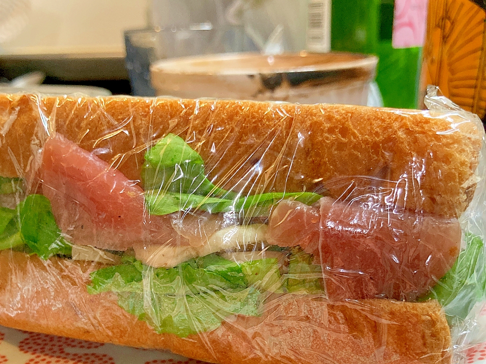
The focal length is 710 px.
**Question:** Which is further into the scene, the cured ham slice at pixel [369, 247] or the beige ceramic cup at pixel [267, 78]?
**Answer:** The beige ceramic cup

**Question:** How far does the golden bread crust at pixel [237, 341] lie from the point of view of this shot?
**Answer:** 8 inches

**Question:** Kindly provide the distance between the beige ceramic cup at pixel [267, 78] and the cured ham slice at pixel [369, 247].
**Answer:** 4 inches

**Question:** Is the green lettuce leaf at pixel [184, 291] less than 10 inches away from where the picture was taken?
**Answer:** Yes

